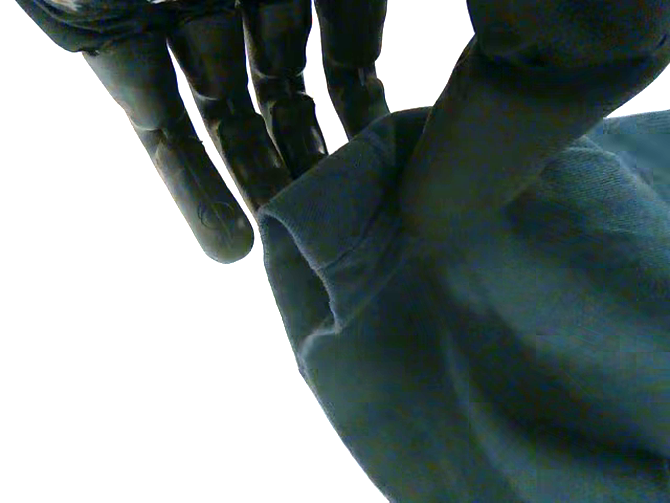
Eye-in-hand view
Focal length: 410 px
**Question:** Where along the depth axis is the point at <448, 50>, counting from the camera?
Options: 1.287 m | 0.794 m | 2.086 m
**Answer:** 0.794 m

